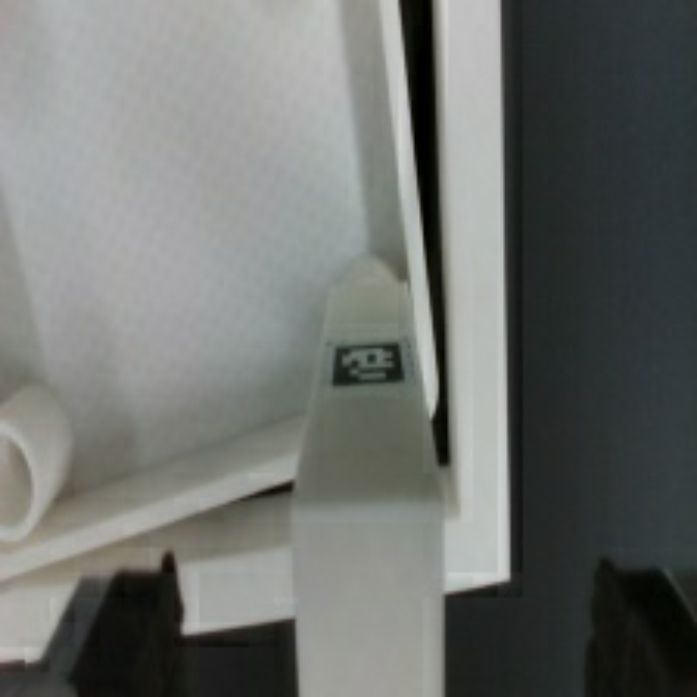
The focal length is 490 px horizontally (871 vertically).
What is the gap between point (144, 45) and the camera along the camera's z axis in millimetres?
207

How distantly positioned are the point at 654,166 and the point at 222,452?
204mm

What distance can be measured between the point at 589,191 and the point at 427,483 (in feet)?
0.49

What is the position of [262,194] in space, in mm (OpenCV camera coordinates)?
(-40, -37, 217)

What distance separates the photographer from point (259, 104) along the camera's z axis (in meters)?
0.21

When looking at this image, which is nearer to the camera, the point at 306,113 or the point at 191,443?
the point at 306,113

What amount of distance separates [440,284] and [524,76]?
59 millimetres

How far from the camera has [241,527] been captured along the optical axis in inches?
8.70

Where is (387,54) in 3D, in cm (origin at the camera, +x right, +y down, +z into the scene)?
(1.3, -6.1, 18.5)

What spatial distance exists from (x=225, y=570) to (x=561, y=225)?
170 mm

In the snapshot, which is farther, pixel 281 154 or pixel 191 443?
pixel 191 443

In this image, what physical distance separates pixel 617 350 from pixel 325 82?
0.15 metres

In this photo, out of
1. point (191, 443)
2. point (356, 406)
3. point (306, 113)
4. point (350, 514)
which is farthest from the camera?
point (191, 443)

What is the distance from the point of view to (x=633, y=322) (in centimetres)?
22.2

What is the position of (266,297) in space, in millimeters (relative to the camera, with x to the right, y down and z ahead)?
(-40, -12, 224)

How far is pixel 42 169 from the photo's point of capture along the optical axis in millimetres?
217

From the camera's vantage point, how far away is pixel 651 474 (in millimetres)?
234

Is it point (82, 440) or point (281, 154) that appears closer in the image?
point (281, 154)

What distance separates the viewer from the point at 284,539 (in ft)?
0.71

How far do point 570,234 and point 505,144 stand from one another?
37 mm

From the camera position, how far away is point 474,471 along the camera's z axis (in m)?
0.21

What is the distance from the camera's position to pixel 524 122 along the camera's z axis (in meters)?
0.21

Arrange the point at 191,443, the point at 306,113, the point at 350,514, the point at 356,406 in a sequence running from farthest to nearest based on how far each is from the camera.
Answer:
the point at 191,443
the point at 306,113
the point at 356,406
the point at 350,514
